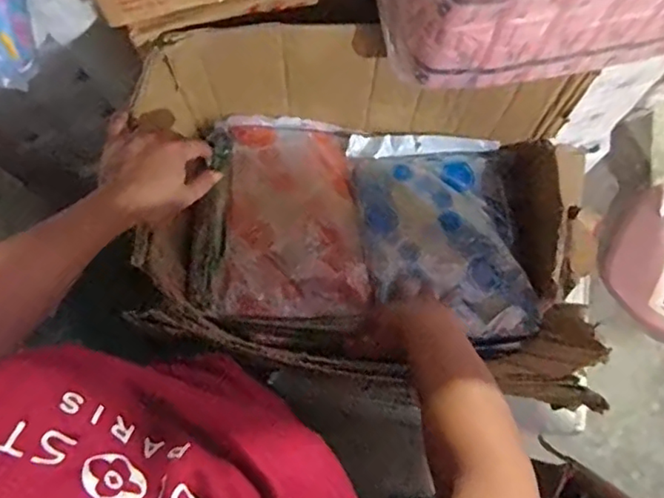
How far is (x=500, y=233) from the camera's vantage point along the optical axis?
788mm

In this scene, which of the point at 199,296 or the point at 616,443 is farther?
the point at 616,443

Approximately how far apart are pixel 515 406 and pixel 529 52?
0.591 meters

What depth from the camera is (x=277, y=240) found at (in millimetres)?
767

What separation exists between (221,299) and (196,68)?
0.900ft

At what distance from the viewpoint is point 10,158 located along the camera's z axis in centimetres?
88.3

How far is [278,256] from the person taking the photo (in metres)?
0.760

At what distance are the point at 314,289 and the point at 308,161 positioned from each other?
18.3cm

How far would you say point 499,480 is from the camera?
14.79 inches

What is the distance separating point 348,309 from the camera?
740 mm

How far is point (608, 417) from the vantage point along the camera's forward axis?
1.439 m

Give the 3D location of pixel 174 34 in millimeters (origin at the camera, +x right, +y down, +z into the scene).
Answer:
(-166, -226, 623)

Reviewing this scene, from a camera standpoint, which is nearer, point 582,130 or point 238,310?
point 238,310

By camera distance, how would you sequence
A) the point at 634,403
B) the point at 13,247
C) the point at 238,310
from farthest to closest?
the point at 634,403
the point at 238,310
the point at 13,247

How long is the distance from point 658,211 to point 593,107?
0.743 m

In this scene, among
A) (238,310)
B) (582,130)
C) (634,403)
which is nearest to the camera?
(238,310)

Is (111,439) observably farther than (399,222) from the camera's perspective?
No

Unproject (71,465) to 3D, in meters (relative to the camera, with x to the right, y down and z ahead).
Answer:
(-0.119, 0.099, 0.270)

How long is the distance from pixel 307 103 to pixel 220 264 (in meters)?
0.246

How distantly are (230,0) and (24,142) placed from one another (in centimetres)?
44.8

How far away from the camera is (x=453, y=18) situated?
48.8 centimetres

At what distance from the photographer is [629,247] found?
153.2 centimetres

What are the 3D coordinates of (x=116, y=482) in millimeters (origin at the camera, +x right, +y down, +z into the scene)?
(-101, 109, 277)
